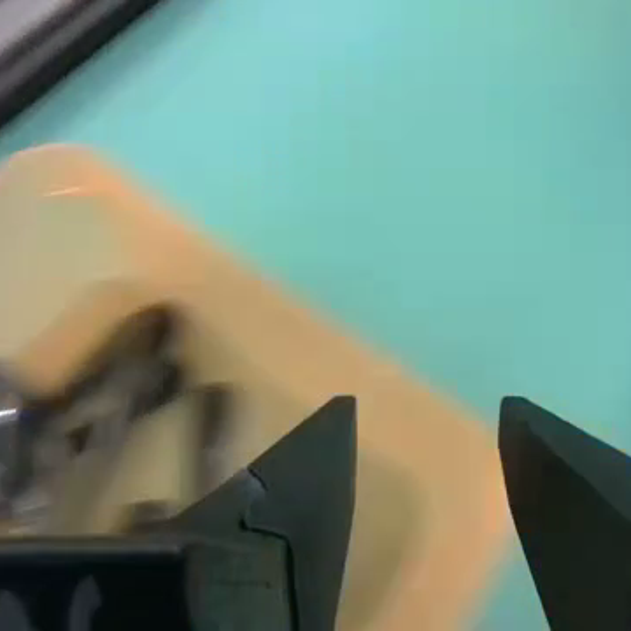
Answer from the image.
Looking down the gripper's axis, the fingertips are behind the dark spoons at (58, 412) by 8.6cm.
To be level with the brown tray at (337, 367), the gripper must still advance 11.6cm.
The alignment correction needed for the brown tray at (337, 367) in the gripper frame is 2.7cm to the left and 4.1cm down.
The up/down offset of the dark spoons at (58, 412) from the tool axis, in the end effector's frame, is 4.6cm down.
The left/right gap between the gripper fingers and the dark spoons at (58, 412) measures 12.7cm to the left.
